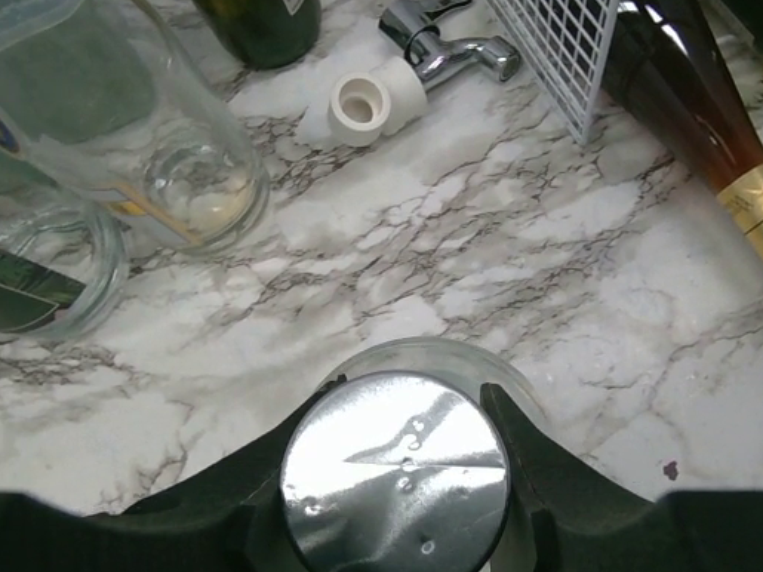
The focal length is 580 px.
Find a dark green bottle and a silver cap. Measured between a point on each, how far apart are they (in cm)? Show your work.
Dark green bottle: pixel (260, 5), depth: about 33.9 cm
Silver cap: pixel (394, 471), depth: about 8.1 cm
Difference across the image: about 23.1 cm
Depth difference = 33.9 - 8.1 = 25.8 cm
Total distance = sqrt(difference across the image^2 + depth difference^2) = sqrt(23.1^2 + 25.8^2) = 34.6 cm
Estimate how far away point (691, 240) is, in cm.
33.1
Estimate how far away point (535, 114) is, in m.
0.36
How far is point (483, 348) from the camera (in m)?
0.32
